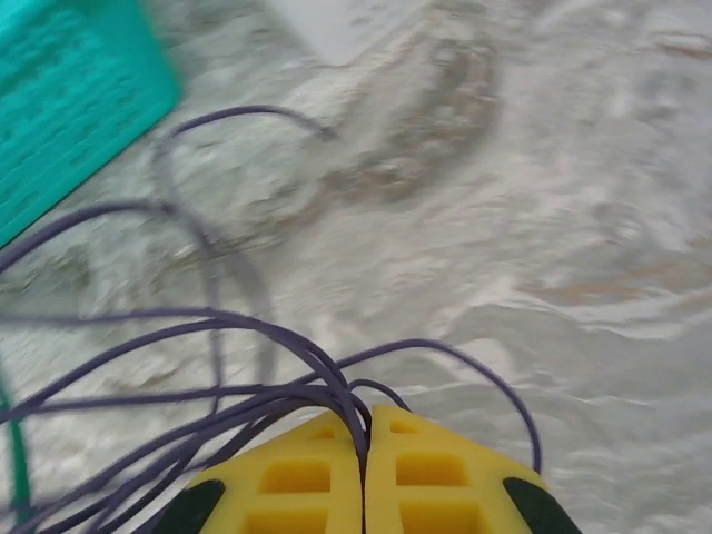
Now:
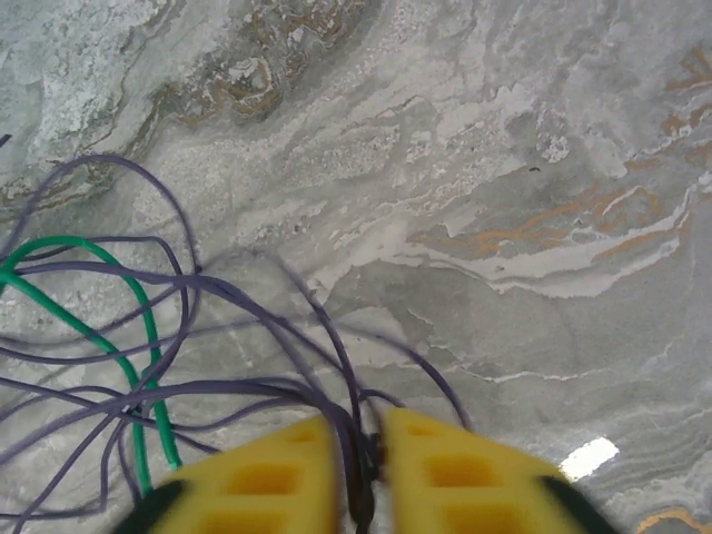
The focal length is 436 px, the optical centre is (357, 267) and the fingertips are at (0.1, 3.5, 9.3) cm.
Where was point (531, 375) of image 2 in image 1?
[616, 399]
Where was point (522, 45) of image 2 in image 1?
[598, 157]
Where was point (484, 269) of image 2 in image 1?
[576, 314]
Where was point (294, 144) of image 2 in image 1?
[426, 216]
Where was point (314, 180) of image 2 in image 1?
[441, 243]
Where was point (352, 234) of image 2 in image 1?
[470, 283]
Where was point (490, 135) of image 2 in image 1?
[576, 217]
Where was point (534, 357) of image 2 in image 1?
[619, 385]
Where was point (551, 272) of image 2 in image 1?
[629, 318]
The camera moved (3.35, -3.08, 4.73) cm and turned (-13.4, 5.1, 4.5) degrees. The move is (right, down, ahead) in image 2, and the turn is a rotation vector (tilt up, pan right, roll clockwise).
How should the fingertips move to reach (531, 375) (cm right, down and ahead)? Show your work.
Match in image 1: (616, 399)
Lens distortion: small
Without the rotation = (616, 399) rotated by (13.4, -5.1, -4.5) degrees = (563, 272)
Parallax in y = 272 − 375 = -103 px
Pixels from centre = 272 − 267 = 5 px
Depth = (focal length × move down − pixels from centre × move ahead) ÷ parallax = (436 × (-3.08) − 5 × 4.73) ÷ (-103) = (-1342.88 − 23.65) ÷ (-103) = -1366.53 ÷ (-103) = 13.3 cm
Right of the camera = (x − centre x) × depth ÷ focal length = (531 − 357) × 13.3 ÷ 436 = 5.3 cm
Down from the camera = (y − centre y) × depth ÷ focal length = (375 − 267) × 13.3 ÷ 436 = 3.3 cm
Offset = (right, down, depth) − fingertips = (5.3, 3.3, 13.3) − (0.1, 3.5, 9.3) = (5.2, -0.2, 4.0) cm
If I closed now, would that point be between the fingertips? no
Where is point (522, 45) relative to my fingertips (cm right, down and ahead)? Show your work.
Match in image 1: (598, 157)
Lens distortion: small
Without the rotation = (598, 157) rotated by (13.4, -5.1, -4.5) degrees = (556, 29)
Parallax in x = 556 − 522 = 34 px
Pixels from centre = 556 − 357 = 199 px
Depth = (focal length × move right − pixels from centre × move ahead) ÷ parallax = (436 × 3.35 − 199 × 4.73) ÷ 34 = (1460.6 − 941.27) ÷ 34 = 519.33 ÷ 34 = 15.3 cm
Right of the camera ≈ 5.9 cm
Down from the camera ≈ -7.9 cm
Offset = (right, down, depth) − fingertips = (5.9, -7.9, 15.3) − (0.1, 3.5, 9.3) = (5.8, -11.4, 6.0) cm
If I closed now, would that point be between the fingertips? no
